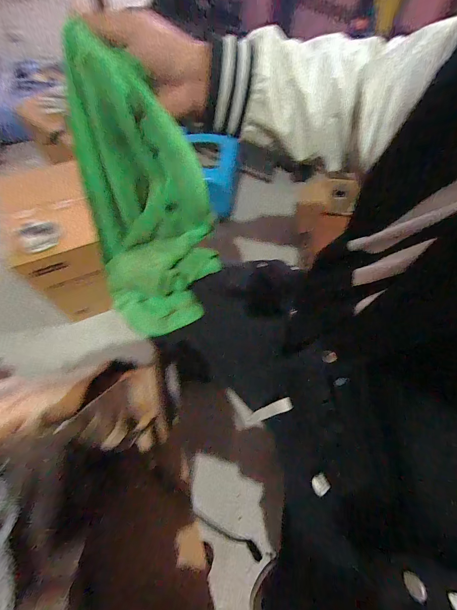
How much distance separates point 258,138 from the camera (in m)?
0.33

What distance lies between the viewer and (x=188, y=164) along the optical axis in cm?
34.3

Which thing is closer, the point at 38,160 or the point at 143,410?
the point at 143,410

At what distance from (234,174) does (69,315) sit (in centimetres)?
78.2

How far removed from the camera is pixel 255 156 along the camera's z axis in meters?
0.34

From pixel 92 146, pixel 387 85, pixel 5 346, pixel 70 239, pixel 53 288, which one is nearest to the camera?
pixel 387 85

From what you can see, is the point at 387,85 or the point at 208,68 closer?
the point at 387,85

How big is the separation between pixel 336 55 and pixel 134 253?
12.82 inches

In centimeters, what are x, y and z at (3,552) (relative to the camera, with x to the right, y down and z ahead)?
(-13.1, 14.5, 14.6)

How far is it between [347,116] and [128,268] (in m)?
0.33

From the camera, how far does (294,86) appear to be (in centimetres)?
29.0

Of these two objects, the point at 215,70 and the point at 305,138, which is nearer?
the point at 215,70

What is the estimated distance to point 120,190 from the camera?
0.36 meters

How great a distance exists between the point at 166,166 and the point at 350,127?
8.70 inches

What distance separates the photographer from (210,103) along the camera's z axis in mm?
301

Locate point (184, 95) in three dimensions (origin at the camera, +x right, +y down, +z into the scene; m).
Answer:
(-0.047, -0.219, 0.293)

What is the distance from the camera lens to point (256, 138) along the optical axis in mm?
326

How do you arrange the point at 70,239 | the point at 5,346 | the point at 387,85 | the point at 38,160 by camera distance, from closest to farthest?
1. the point at 387,85
2. the point at 70,239
3. the point at 5,346
4. the point at 38,160

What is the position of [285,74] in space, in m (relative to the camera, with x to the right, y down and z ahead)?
(0.058, -0.234, 0.287)

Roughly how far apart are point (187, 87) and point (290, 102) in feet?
0.36

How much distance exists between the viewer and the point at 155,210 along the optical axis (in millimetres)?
391

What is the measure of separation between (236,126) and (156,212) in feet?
0.51

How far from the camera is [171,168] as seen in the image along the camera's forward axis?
346 millimetres
